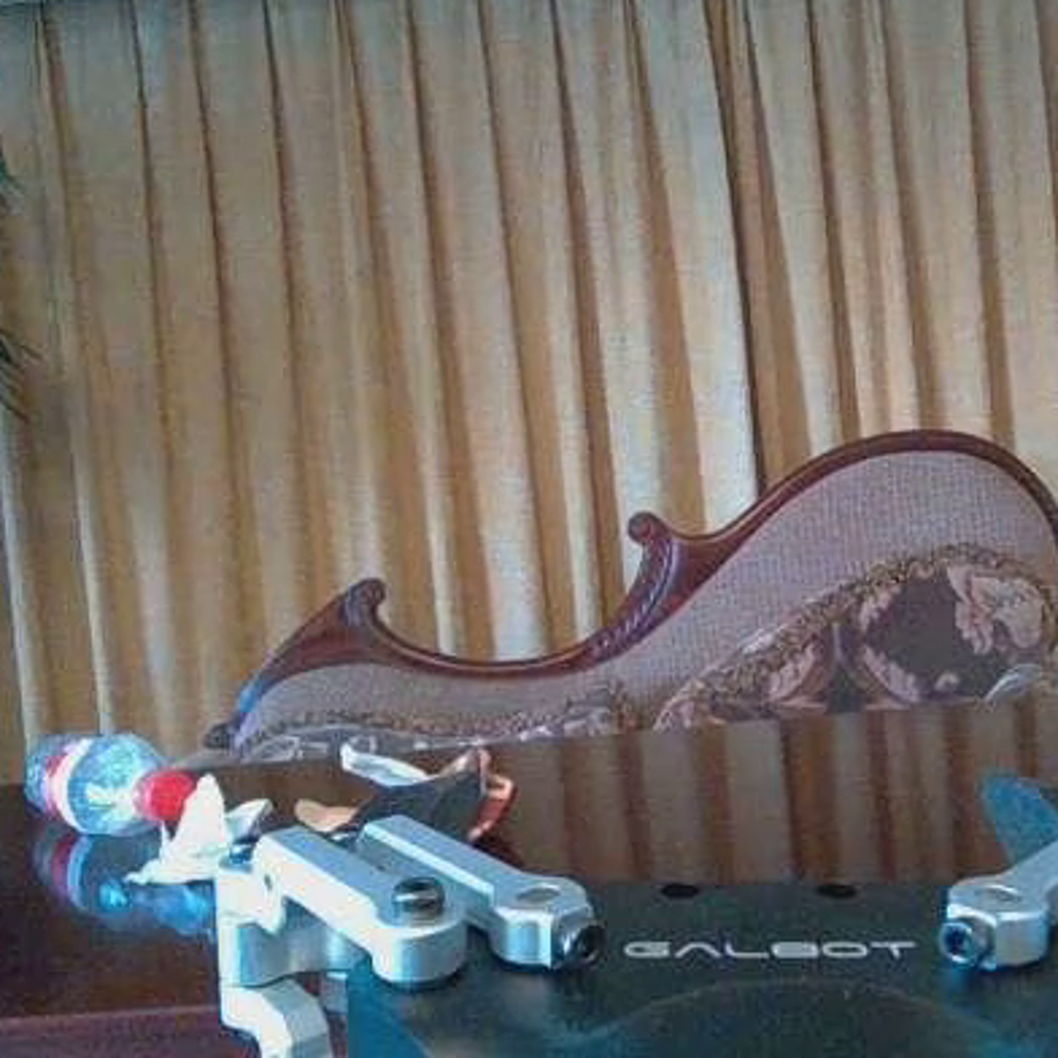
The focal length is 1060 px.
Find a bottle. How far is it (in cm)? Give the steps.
Position in the image: (103, 784)
Endpoints: (109, 735), (109, 835)
Size in the image = 835 - 735 = 100 px
Physical size ≈ 6.7 cm
Depth = focal length × physical size / size in the image = 1060 × 6.7 / 100 = 71.0 cm
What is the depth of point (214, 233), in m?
2.57
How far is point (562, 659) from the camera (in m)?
2.05
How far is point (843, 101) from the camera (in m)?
2.55
